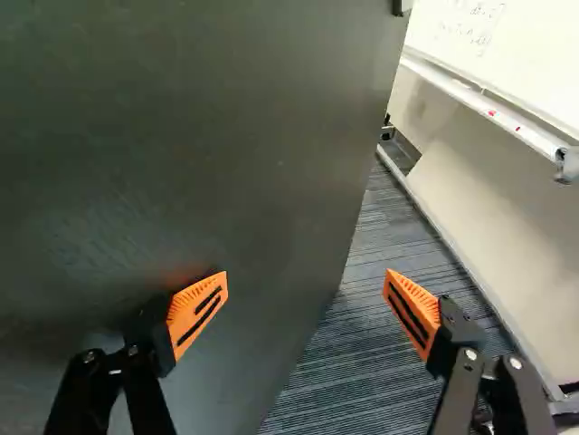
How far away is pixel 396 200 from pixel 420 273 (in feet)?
1.716

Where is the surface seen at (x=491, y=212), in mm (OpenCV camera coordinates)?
(849, -64, 928)

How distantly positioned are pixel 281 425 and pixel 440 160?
1439 mm

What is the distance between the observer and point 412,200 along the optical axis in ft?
4.593

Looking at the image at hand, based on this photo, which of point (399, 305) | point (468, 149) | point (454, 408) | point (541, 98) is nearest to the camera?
point (454, 408)

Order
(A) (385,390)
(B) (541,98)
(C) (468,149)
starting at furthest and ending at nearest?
1. (C) (468,149)
2. (A) (385,390)
3. (B) (541,98)

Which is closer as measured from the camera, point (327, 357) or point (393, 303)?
point (393, 303)

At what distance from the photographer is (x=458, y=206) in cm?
109.0

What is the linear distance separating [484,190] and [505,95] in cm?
40.9

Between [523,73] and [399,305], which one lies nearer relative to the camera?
[399,305]

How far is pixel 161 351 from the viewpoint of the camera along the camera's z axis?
0.364 ft

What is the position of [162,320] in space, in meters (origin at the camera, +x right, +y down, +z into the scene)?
(-0.076, 0.052, 0.120)

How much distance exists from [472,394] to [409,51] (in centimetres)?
154.2

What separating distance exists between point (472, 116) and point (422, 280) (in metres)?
0.811

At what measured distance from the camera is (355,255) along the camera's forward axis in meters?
1.151

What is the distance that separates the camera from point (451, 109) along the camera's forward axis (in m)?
1.228

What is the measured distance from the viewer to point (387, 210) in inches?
53.34

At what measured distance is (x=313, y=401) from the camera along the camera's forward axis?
76.2 cm

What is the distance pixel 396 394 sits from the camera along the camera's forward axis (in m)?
0.767

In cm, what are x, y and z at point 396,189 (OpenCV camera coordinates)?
(67.8, -25.6, 147.2)

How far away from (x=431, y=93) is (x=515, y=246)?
3.570 ft

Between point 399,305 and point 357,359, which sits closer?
point 399,305

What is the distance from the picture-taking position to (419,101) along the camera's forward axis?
1.513m
